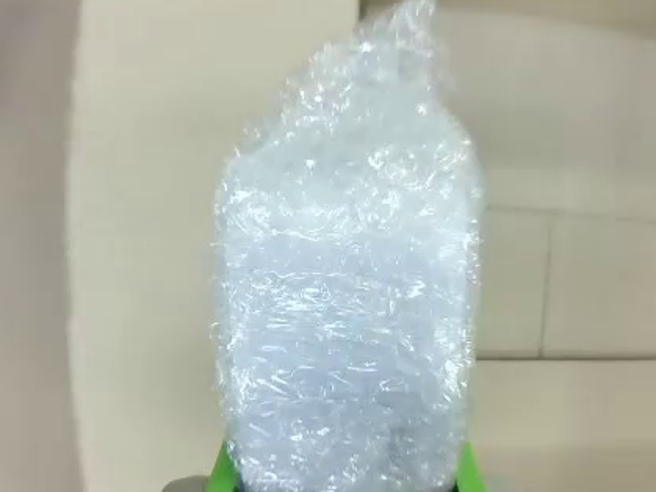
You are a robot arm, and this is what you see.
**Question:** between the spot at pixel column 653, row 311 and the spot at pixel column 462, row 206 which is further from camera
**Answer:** The spot at pixel column 653, row 311.

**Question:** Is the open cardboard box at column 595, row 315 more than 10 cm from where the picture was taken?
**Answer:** Yes.

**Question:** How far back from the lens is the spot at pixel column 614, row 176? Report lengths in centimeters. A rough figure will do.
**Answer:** 33 cm.

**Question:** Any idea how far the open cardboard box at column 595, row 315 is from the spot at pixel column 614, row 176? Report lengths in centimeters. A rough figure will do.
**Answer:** 9 cm.

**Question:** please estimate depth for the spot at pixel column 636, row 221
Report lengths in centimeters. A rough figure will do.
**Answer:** 33 cm.

